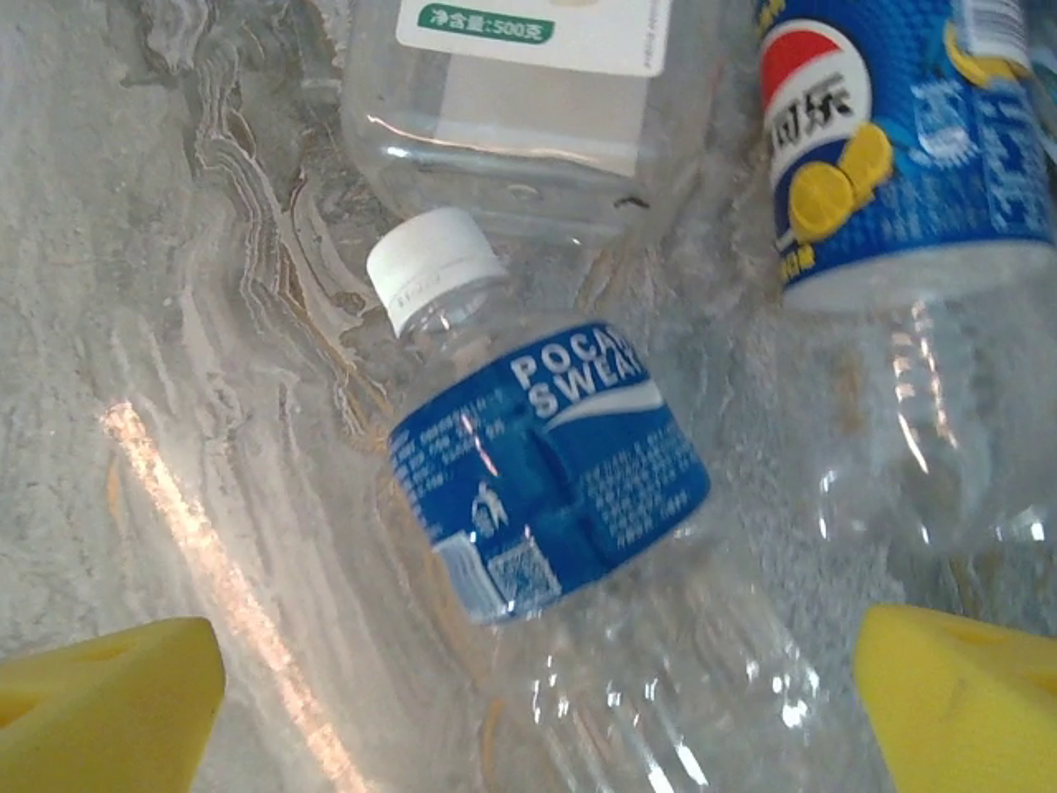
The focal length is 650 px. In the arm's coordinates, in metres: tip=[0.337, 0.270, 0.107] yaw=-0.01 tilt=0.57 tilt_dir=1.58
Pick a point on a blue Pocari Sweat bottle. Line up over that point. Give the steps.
Blue Pocari Sweat bottle: at (552, 478)
Spot straight below the gripper: (539, 603)
Gap right in the image ≈ 0.003 m
Gap up in the image ≈ 0.023 m
Image right, in the arm's axes = (cos(yaw), sin(yaw)) = (cos(-0.01), sin(-0.01)) = (1.000, -0.010)
Image up, in the arm's axes = (-sin(yaw), cos(yaw)) = (0.010, 1.000)
Move = gap right · image right + gap up · image up = 0.003 · (1.000, -0.010) + 0.023 · (0.010, 1.000) = (0.003, 0.023) m
Target = tip + move = (0.337, 0.270) + (0.003, 0.023) = (0.340, 0.293) m
Length of the move = √(0.003² + 0.023²) = 0.023 m
Lined up before moving (within 0.02 m)? 0.023 ≥ 0.02, so no
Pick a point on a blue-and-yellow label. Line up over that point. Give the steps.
Blue-and-yellow label: at (900, 119)
Spot straight below the gripper: (539, 603)
Gap right in the image ≈ 0.077 m
Gap up in the image ≈ 0.096 m
Image right, in the arm's axes = (cos(yaw), sin(yaw)) = (cos(-0.01), sin(-0.01)) = (1.000, -0.010)
Image up, in the arm's axes = (-sin(yaw), cos(yaw)) = (0.010, 1.000)
Move = gap right · image right + gap up · image up = 0.077 · (1.000, -0.010) + 0.096 · (0.010, 1.000) = (0.078, 0.095) m
Target = tip + move = (0.337, 0.270) + (0.078, 0.095) = (0.415, 0.365) m
Length of the move = √(0.078² + 0.095²) = 0.123 m
Lined up before moving (within 0.02 m)? 0.123 ≥ 0.02, so no
